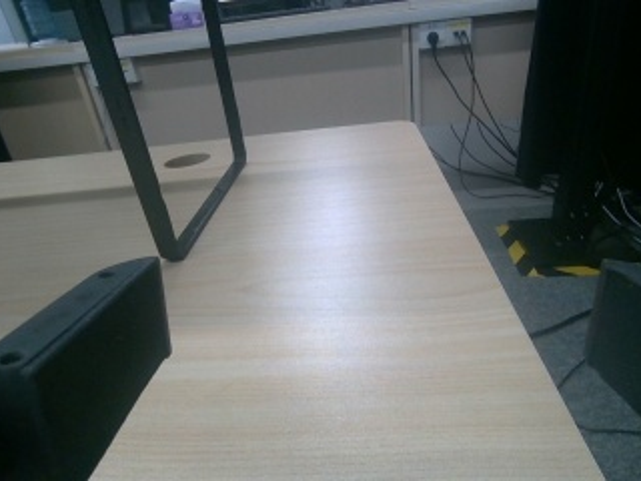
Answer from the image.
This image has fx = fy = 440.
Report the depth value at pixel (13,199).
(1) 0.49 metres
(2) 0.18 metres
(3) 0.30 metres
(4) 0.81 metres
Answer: 1
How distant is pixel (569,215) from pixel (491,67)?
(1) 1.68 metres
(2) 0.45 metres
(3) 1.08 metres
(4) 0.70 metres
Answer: 4
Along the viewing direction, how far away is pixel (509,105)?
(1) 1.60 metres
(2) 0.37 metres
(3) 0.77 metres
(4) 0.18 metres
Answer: 1
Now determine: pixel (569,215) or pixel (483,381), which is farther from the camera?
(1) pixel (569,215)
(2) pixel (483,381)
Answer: 1
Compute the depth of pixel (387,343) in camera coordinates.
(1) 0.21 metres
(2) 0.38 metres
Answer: 1
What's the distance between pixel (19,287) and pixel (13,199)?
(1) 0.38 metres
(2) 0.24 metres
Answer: 2
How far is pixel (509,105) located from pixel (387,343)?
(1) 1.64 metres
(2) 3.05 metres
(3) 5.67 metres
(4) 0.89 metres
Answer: 1
